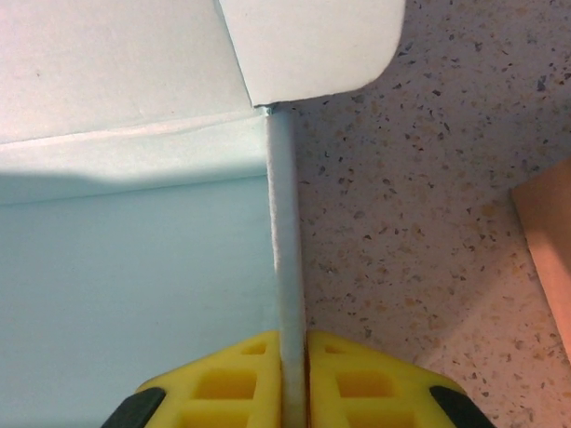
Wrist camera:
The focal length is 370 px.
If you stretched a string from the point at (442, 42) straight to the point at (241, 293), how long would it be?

116mm

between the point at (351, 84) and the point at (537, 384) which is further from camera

the point at (537, 384)

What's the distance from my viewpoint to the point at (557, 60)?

125mm

